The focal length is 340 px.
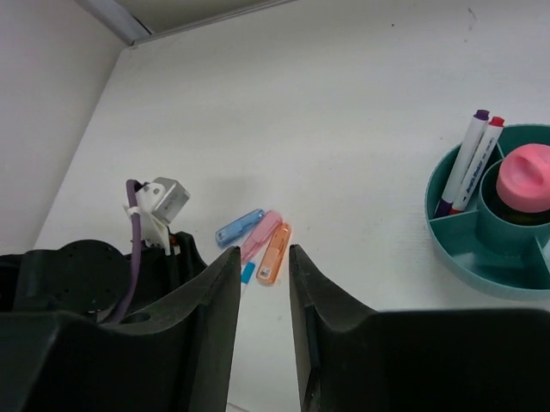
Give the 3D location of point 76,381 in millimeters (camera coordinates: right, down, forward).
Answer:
(-21, 18, 35)

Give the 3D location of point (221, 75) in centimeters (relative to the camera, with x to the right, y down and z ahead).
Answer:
(-11.0, -26.4, 67.4)

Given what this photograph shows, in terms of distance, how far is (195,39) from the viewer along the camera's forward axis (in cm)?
76.7

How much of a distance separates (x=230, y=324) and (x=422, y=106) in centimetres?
43.6

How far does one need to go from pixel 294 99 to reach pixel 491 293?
398 millimetres

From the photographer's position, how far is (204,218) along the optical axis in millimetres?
555

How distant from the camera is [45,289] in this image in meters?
0.229

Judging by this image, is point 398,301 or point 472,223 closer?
point 472,223

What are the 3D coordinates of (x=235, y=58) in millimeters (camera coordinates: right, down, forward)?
(-81, -298, 672)

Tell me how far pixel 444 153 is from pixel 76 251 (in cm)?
40.6

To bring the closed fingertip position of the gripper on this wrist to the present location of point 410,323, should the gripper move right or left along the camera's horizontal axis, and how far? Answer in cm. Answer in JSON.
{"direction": "right", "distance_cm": 1.8}

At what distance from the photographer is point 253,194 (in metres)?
0.528

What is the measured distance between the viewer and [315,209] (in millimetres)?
469

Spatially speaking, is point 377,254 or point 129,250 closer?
point 377,254

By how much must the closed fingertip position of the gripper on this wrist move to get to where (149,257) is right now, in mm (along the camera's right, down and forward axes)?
(-119, 28, 181)

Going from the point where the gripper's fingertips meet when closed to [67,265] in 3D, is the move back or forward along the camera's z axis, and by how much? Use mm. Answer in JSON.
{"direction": "forward", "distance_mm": 94}

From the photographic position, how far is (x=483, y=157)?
30.5 cm

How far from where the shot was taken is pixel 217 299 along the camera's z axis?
9.4 cm

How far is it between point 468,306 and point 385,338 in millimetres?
379

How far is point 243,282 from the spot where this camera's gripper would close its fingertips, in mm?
343

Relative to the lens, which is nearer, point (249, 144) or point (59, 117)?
point (249, 144)

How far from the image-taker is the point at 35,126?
0.769 meters

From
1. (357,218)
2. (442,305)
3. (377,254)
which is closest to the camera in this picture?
(442,305)

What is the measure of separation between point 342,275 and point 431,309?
0.106 m

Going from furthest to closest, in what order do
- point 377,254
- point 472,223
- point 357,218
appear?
point 357,218 > point 377,254 > point 472,223

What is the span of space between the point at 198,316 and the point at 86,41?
1.016 metres

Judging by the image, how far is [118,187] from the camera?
69.4 centimetres
